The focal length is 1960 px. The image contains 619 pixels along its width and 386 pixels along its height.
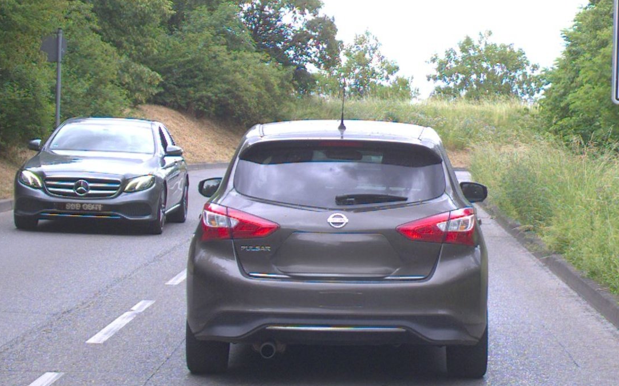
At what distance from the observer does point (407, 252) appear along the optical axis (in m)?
10.8

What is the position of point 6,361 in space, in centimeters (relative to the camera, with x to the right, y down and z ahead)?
(-187, 103, 1228)

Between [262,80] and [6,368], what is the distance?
2244 inches

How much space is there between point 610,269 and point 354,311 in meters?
6.63

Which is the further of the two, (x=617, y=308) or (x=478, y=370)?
(x=617, y=308)

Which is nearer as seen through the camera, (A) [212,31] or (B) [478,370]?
(B) [478,370]

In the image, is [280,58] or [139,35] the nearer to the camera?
[139,35]

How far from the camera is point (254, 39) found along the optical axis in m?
72.3

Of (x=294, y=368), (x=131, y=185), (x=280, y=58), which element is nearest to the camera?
(x=294, y=368)

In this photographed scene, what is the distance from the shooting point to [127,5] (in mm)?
56516

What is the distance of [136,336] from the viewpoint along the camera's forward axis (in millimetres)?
13682

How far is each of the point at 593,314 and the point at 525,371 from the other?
12.5 ft

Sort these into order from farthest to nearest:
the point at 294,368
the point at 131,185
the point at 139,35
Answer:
the point at 139,35
the point at 131,185
the point at 294,368

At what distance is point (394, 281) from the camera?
10750 mm

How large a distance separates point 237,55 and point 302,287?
58.4 metres

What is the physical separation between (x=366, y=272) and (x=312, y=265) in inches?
11.8

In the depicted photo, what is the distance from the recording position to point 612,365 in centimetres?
1256

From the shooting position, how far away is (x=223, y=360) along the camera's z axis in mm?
11180

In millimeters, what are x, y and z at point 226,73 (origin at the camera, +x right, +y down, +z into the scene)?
(-2943, -4186, 69434)

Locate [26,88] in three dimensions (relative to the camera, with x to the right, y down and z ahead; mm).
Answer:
(-5589, -2061, 39031)

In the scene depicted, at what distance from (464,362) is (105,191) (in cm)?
1416

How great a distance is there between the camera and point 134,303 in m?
16.0

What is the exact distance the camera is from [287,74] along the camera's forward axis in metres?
71.0
